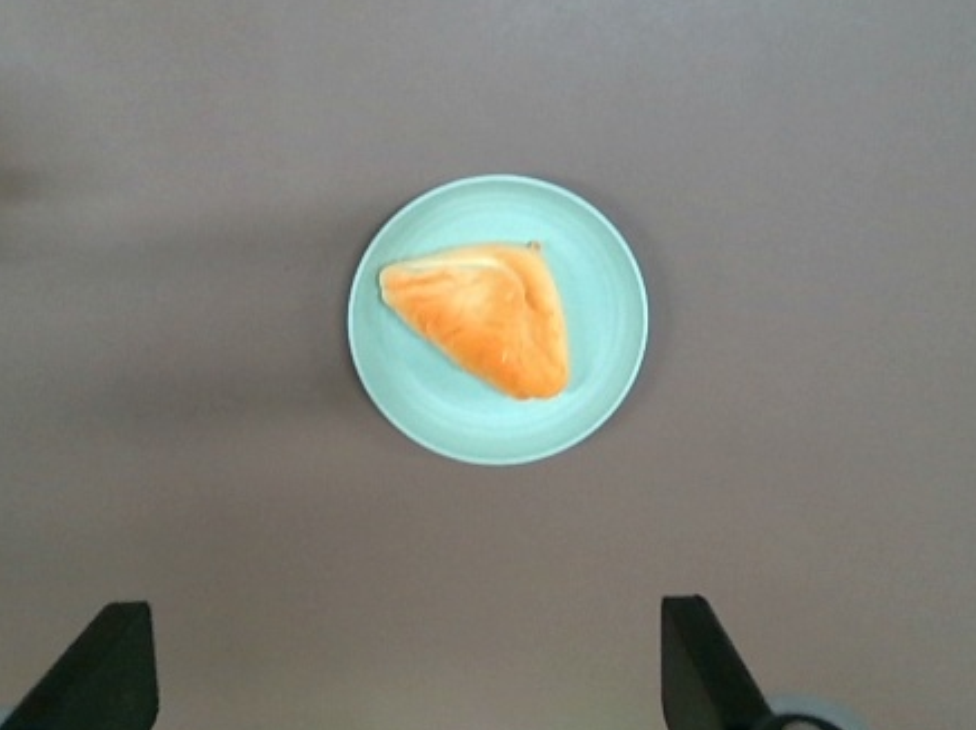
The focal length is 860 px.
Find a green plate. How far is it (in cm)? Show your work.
Position in the image: (427, 396)
Edges: (349, 319), (646, 319)
Size in the image = 646 - 349 = 297 px
Physical size: about 20.0 cm
Distance from the camera = focal length * physical size / size in the image = 860 * 20.0 / 297 = 57.9 cm
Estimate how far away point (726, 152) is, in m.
0.57
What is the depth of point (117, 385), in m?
0.61
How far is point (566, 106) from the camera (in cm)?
56.1
